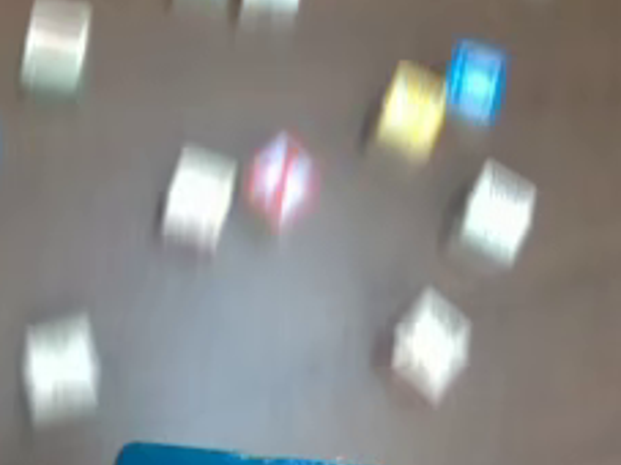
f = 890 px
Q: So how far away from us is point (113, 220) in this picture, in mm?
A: 453
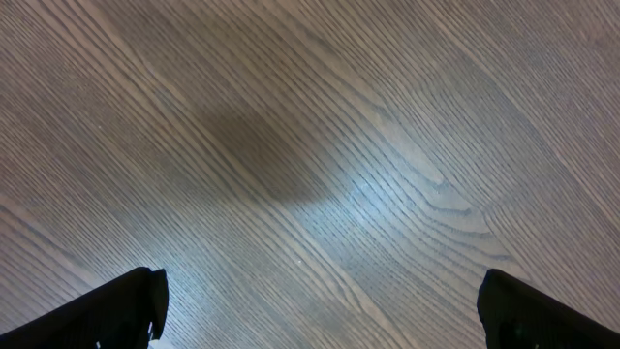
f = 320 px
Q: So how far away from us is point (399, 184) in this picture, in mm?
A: 280
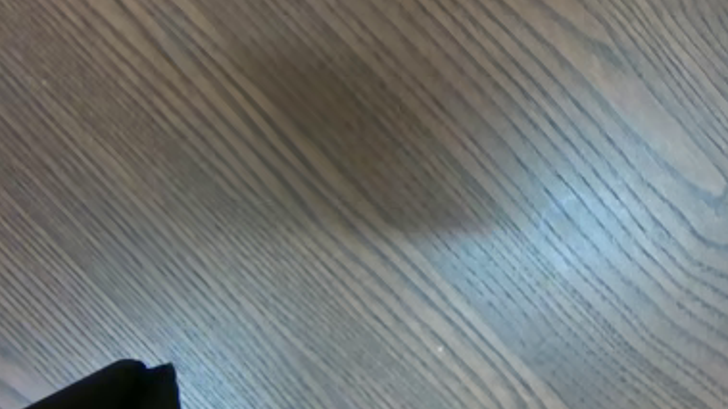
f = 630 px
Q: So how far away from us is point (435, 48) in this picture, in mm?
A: 264
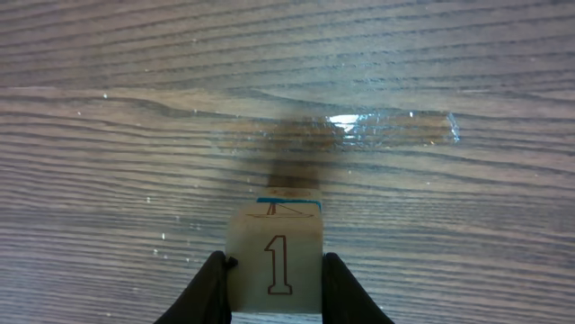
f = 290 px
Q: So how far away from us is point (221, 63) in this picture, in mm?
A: 159
